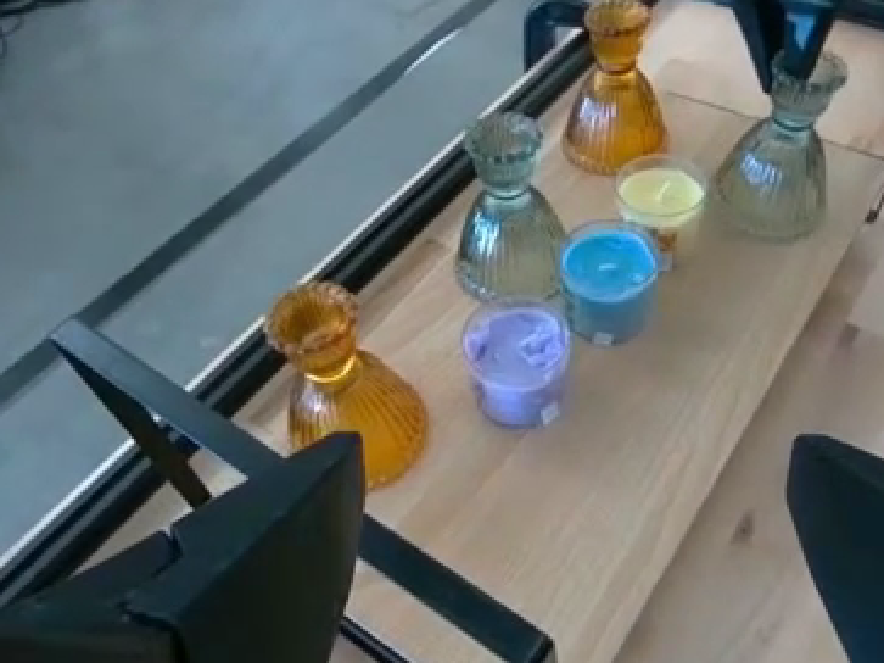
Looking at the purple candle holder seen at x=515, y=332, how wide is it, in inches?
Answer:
Around 1.9 inches, I'd say.
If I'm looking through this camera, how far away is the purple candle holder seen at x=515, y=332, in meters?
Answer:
It's 0.381 meters away.
